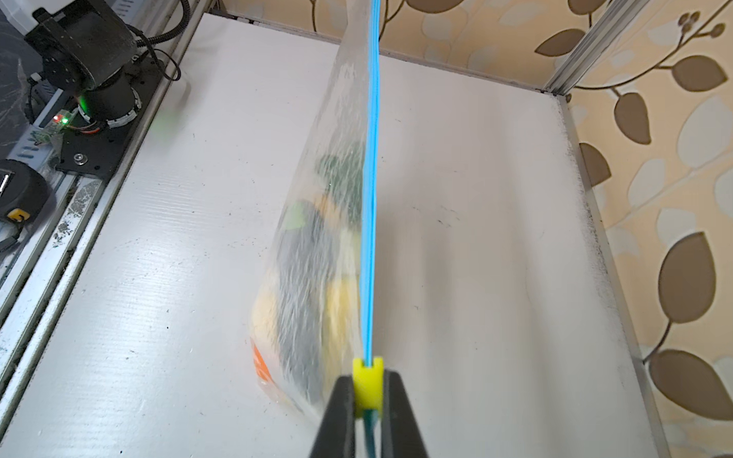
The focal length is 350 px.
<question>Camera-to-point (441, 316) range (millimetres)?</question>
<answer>~458 mm.</answer>
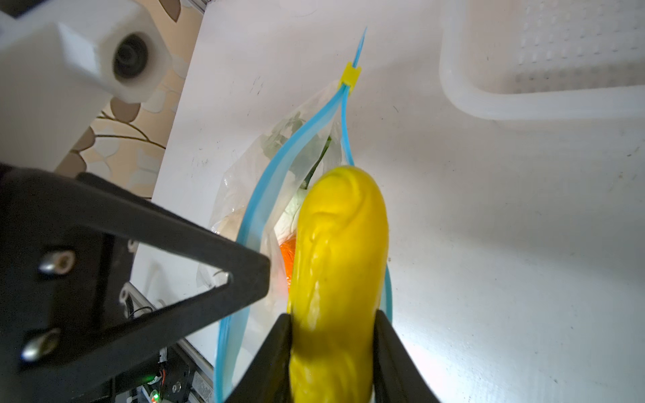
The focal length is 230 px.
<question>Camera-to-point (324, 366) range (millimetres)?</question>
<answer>~72 mm.</answer>
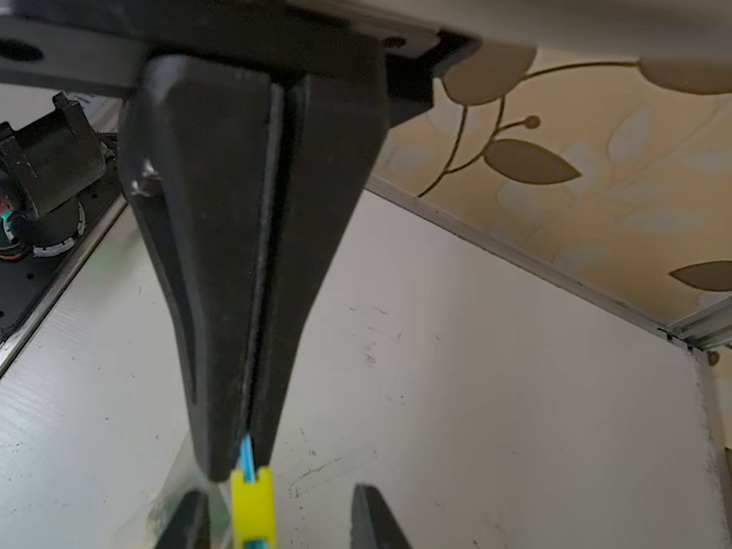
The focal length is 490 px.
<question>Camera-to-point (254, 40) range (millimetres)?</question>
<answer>~80 mm.</answer>
